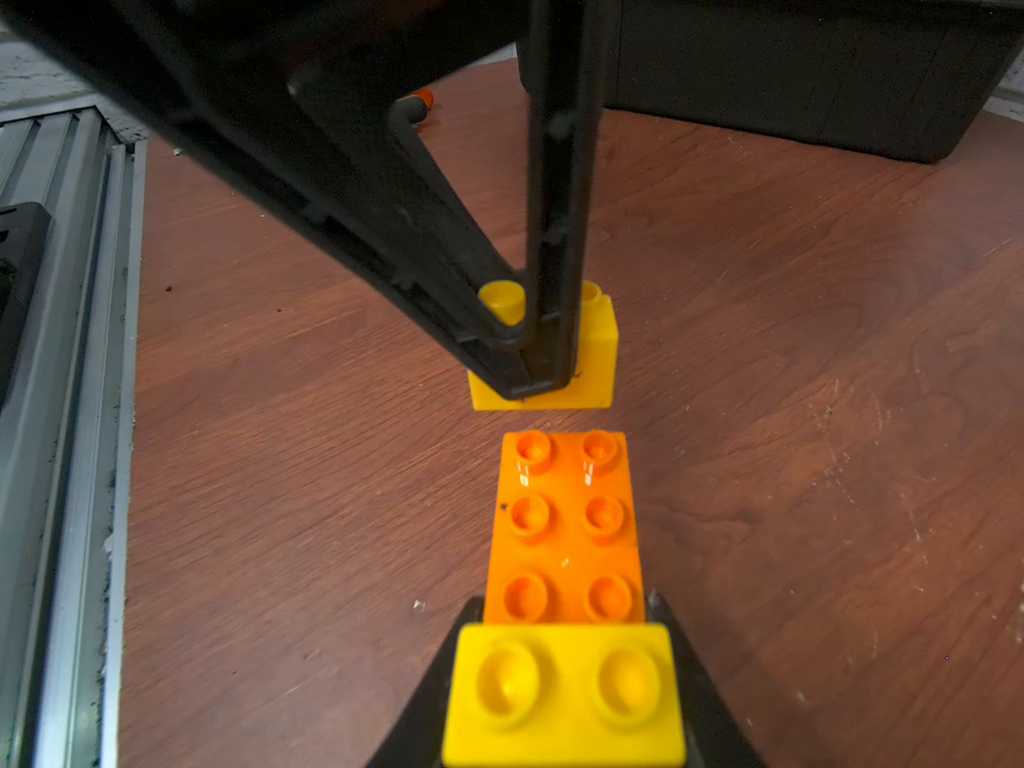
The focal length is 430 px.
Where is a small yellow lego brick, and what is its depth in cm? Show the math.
Position in the image: (562, 694)
Opposite edges: (450, 695), (677, 695)
Size in the image = 677 − 450 = 227 px
Actual size ≈ 3.2 cm
Depth = focal length × actual size / size in the image = 430 × 3.2 / 227 = 6.1 cm
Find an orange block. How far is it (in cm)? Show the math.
Position in the image: (562, 561)
Opposite edges: (493, 527), (635, 526)
Size in the image = √((635 − 493)² + (527 − 526)²) = 142 px
Actual size ≈ 3.0 cm
Depth = focal length × actual size / size in the image = 430 × 3.0 / 142 = 9.1 cm
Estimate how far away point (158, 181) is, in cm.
31.2
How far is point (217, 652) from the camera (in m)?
0.132
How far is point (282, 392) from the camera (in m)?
0.192
